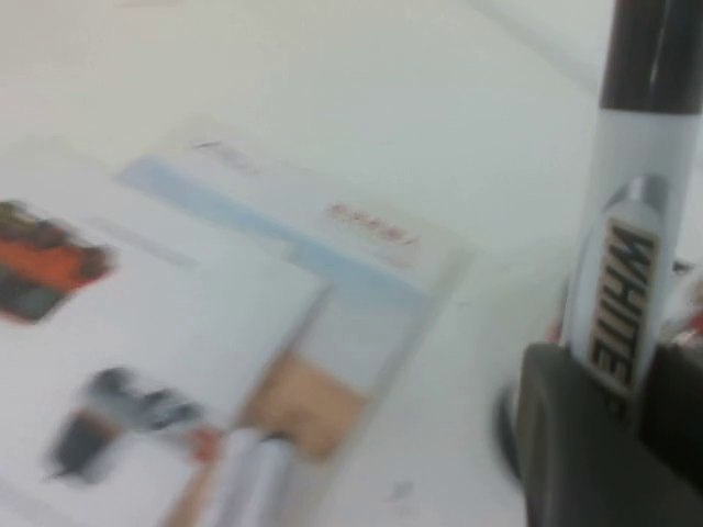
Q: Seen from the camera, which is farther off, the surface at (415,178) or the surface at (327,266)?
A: Of the surface at (415,178) and the surface at (327,266), the one sitting further away is the surface at (415,178).
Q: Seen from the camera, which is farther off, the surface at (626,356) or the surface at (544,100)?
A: Of the surface at (626,356) and the surface at (544,100), the one sitting further away is the surface at (544,100).
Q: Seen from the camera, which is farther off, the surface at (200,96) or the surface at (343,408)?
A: Of the surface at (200,96) and the surface at (343,408), the one sitting further away is the surface at (200,96).
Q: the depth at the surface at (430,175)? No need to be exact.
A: The estimated depth of the surface at (430,175) from the camera is 20 inches.
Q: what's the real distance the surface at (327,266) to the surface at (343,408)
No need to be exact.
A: The surface at (343,408) lies at a distance from the surface at (327,266) of about 4 inches.
